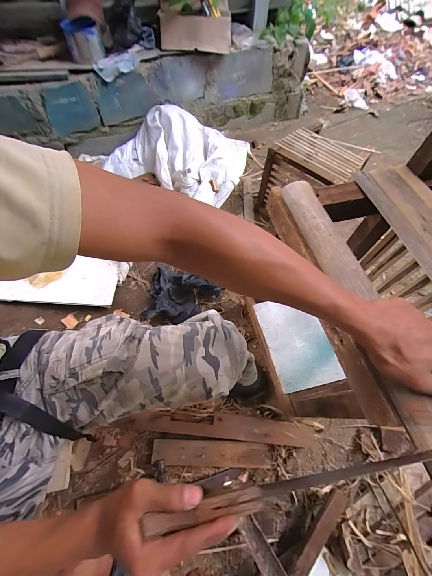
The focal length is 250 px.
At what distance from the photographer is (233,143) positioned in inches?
55.47

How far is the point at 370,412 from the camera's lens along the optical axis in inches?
12.82

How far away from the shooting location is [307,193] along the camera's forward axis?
1.438ft

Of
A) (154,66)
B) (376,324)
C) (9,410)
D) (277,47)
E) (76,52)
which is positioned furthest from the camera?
(277,47)

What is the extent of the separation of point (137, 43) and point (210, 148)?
22.60 inches

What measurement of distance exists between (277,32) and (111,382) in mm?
1835

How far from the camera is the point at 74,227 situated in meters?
0.182

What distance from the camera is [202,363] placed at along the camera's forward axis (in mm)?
352

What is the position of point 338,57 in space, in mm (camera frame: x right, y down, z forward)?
(950, -1786, 1948)

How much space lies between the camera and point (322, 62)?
1.881m

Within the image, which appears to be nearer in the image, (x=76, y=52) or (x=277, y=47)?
(x=76, y=52)

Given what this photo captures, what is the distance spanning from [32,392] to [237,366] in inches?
13.03

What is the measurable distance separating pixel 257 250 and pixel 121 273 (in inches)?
34.75

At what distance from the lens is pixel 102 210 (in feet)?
0.644

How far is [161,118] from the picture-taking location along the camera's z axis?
3.899ft

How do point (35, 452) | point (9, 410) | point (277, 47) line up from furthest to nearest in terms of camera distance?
point (277, 47), point (35, 452), point (9, 410)

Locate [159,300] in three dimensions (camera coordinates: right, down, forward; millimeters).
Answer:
(-205, 44, 918)

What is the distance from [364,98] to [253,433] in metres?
2.259

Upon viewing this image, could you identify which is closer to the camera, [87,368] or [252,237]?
[252,237]

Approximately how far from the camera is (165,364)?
0.362 metres

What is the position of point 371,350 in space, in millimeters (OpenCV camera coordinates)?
(175, 70, 283)

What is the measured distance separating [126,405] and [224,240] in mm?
339

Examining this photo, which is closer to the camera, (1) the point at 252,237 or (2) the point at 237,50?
(1) the point at 252,237
